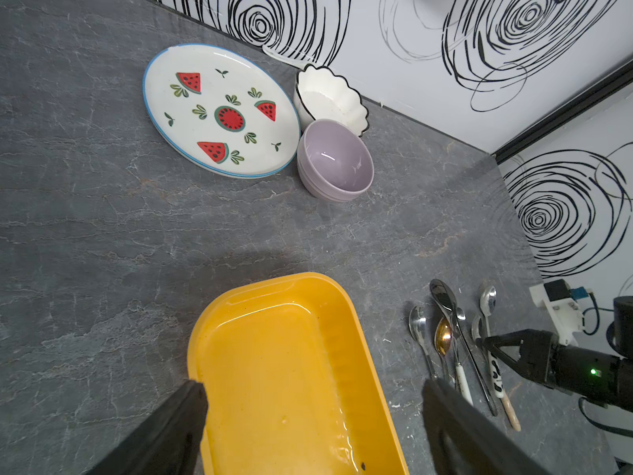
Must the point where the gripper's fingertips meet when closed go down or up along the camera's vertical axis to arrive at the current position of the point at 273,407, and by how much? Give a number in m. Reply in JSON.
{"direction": "down", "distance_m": 0.110}

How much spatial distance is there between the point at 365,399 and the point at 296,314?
0.111 meters

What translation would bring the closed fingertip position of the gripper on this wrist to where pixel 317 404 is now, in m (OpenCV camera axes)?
(0.002, 0.120, 0.194)

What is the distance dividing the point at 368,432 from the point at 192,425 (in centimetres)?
24.9

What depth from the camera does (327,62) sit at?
0.543 metres

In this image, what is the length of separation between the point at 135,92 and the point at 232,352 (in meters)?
0.316

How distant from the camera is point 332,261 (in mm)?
377

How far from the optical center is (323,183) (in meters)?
0.339

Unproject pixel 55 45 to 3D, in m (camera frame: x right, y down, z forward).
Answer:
(-0.299, -0.205, 0.302)

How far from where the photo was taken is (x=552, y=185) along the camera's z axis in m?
0.722

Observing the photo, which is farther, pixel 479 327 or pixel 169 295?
pixel 479 327

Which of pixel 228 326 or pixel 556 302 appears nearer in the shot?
pixel 228 326

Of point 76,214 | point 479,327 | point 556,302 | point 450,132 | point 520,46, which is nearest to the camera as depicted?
point 76,214

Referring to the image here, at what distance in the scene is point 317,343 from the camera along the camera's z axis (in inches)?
12.38

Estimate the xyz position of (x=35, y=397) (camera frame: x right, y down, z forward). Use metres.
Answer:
(-0.214, 0.114, 0.197)

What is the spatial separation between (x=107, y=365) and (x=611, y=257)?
932 millimetres

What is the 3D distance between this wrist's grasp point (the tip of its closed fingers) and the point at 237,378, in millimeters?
200

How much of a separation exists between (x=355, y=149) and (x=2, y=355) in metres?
0.419

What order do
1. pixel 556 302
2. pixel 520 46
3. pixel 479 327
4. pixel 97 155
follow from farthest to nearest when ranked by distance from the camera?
pixel 520 46, pixel 479 327, pixel 556 302, pixel 97 155

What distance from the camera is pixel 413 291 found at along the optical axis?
434 millimetres

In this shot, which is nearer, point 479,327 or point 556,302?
point 556,302

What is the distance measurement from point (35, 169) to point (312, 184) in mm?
281

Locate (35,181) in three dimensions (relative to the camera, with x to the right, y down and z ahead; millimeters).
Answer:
(-265, -50, 247)

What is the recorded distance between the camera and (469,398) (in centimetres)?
38.8

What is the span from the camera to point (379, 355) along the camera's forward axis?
35.7 cm

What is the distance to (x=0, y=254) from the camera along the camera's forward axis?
8.55 inches

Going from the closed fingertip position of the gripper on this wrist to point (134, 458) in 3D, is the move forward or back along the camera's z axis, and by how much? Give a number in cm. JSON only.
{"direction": "back", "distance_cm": 3.5}
